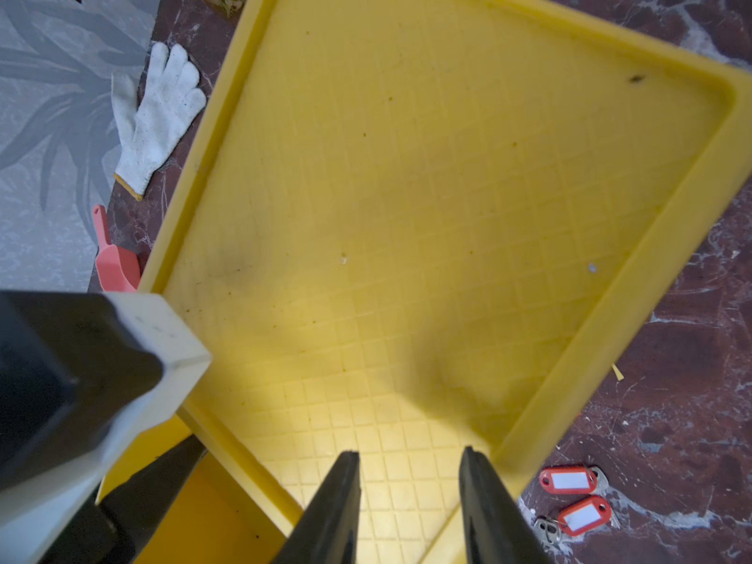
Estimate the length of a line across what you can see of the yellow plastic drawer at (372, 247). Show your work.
Actual size: about 18.4 cm
Edge pixels: (181, 175), (625, 344)
Apparent size = sqrt((625 - 181)^2 + (344 - 175)^2) = 475 px
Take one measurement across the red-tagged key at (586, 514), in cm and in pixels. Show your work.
Actual size: about 4.8 cm
Edge pixels: (561, 528), (608, 504)
Apparent size = sqrt((608 - 561)^2 + (528 - 504)^2) = 53 px
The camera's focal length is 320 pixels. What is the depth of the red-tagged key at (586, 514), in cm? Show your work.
Distance = focal length * actual size / apparent size = 320 * 4.8 / 53 = 29.0 cm
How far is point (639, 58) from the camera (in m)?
0.088
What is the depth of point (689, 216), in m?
0.084
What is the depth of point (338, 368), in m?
0.124
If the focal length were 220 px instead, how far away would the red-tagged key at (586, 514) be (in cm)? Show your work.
Distance = focal length * actual size / apparent size = 220 * 4.8 / 53 = 19.9 cm
